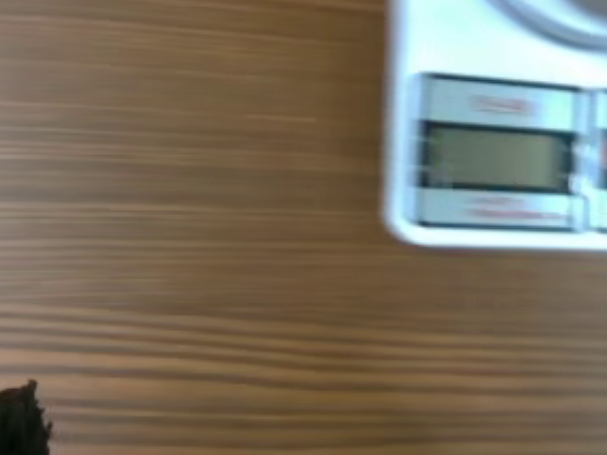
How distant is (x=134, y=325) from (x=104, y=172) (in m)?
0.054

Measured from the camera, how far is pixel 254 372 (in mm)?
256

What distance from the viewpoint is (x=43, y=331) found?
0.817ft

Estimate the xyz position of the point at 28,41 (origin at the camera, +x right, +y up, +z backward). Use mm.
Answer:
(-95, 65, -252)

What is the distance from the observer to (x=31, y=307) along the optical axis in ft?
0.816

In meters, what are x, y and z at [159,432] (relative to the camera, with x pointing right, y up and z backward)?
(-0.049, -0.070, -0.252)

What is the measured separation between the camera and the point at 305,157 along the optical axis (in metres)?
0.261

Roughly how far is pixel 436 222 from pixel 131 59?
0.124 m

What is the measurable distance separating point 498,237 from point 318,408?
0.091 m

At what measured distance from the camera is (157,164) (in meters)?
0.255

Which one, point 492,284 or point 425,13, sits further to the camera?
point 492,284

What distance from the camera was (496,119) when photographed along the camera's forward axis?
0.248 m

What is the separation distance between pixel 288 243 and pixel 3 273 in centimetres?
9.6

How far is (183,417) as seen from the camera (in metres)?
0.253

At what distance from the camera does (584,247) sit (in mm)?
257

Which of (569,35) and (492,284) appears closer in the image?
(569,35)

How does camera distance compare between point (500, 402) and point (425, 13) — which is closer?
point (425, 13)

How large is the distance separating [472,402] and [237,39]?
0.537 feet

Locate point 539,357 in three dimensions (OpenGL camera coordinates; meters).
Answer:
(0.093, -0.051, -0.269)

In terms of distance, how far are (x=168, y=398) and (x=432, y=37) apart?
158mm

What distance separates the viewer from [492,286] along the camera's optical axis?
0.268 metres
